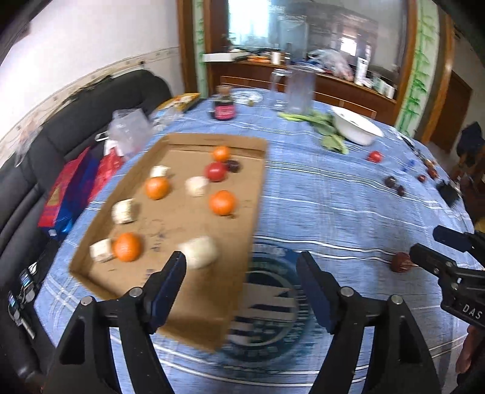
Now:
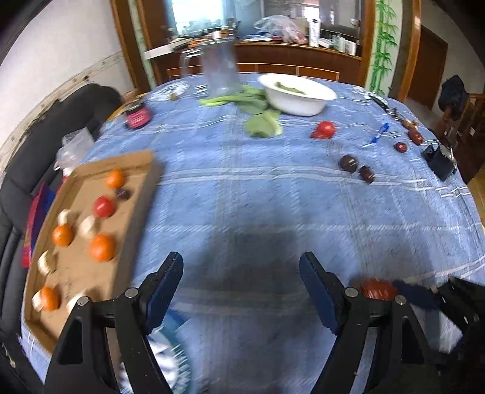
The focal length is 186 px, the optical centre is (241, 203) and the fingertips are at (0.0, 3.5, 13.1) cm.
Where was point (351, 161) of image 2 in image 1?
[393, 181]
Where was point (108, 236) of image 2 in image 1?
[230, 195]
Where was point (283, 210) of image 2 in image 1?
[358, 200]
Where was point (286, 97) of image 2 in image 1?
[352, 128]
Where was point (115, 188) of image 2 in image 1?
[219, 161]
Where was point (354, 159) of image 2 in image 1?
[395, 180]
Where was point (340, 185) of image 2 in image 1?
[387, 194]
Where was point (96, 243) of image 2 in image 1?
[219, 198]
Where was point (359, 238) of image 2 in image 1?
[398, 226]
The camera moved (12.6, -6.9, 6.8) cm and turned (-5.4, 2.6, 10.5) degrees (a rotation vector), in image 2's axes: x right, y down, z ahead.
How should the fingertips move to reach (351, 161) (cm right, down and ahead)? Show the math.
Match in image 1: (393, 181)
Lens distortion: too large to triangulate
Depth ≈ 21.6 cm
Right of the camera ≈ 14.9 cm
Down from the camera ≈ -5.7 cm
Offset = (right, down, depth) - fingertips = (14.9, -5.7, 21.6) - (0.0, 3.5, 13.1) = (14.9, -9.2, 8.5) cm
Between the fingers? no
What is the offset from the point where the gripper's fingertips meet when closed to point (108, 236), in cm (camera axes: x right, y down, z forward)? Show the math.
Match in image 1: (230, 195)
Lens distortion: too large to triangulate
Depth ≈ 17.2 cm
Right of the camera ≈ -15.3 cm
Down from the camera ≈ 3.8 cm
Offset = (right, down, depth) - fingertips = (-15.3, 3.8, 17.2) - (0.0, 3.5, 13.1) = (-15.3, 0.3, 4.1) cm
Between the fingers? no
